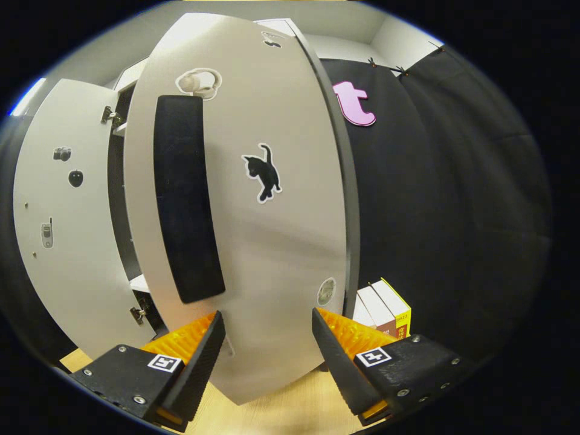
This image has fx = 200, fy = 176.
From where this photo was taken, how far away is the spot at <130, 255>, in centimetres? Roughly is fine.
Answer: about 36cm
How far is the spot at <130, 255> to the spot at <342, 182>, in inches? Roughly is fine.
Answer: about 21in
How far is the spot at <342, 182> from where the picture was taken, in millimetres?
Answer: about 268mm
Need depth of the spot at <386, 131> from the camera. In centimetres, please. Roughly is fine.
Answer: about 75cm
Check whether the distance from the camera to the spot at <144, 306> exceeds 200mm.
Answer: yes
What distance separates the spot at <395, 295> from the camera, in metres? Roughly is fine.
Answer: about 0.37m
